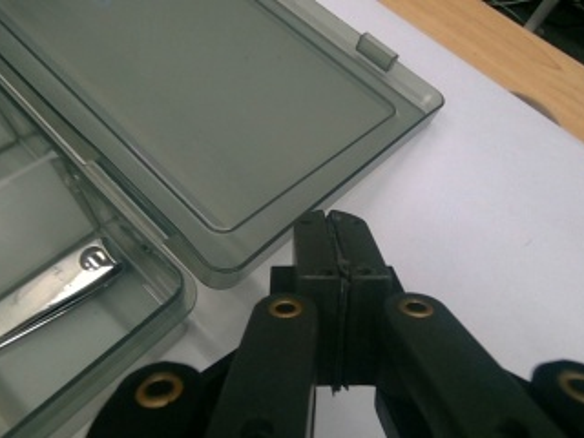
Q: Point (466, 323) or the lid at pixel (208, 110): which one is farther away from the camera?
A: lid at pixel (208, 110)
Q: distance camera point (563, 292)
Measure in metres.
A: 0.152
Q: Is the nail clipper at pixel (17, 305) nearer than 0.22 metres to the camera or not? True or false?
A: True
Q: How far into the scene is point (404, 194), counting from the camera (metres)?
A: 0.162
Q: what depth is point (272, 340) at
Measure in metres.
A: 0.063
Q: Which object has the greater depth, point (559, 104) or point (165, 145)?
A: point (559, 104)
Q: How far from the camera would you say point (42, 318) is (metres)?
A: 0.116
